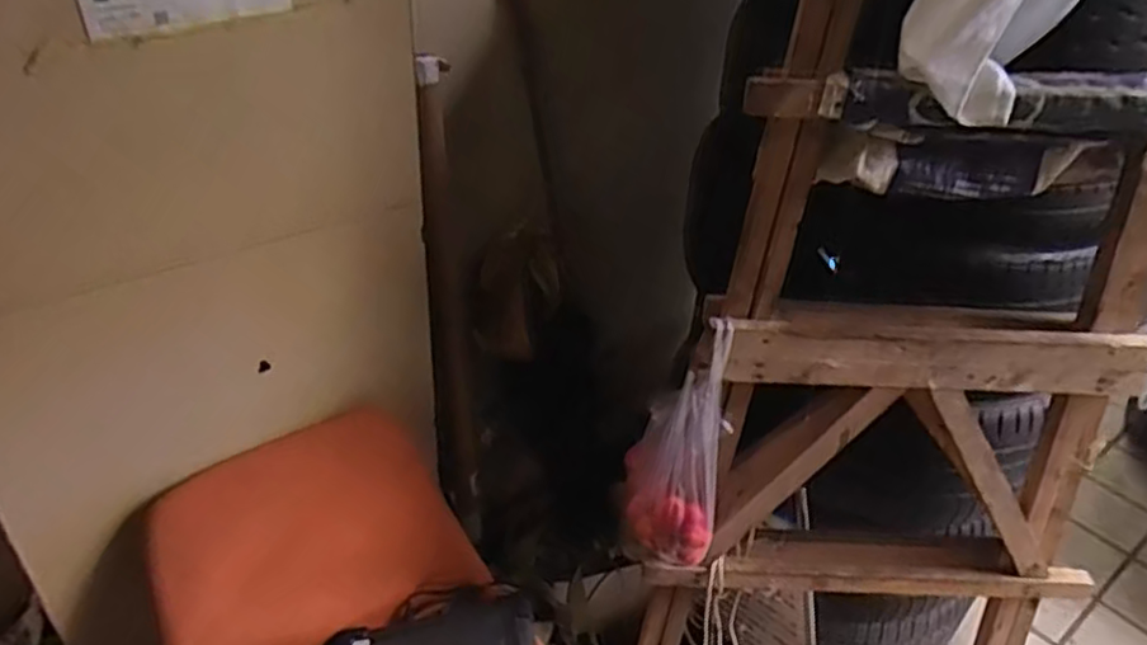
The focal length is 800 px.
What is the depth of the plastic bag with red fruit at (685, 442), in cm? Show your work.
Endpoints: (713, 317), (688, 568)
Physical size ~ 34.7 cm
Size in pixels = sqrt((713 - 688)**2 + (568 - 317)**2) = 252 px
Depth = focal length * physical size / size in pixels = 800 * 34.7 / 252 = 110.2 cm
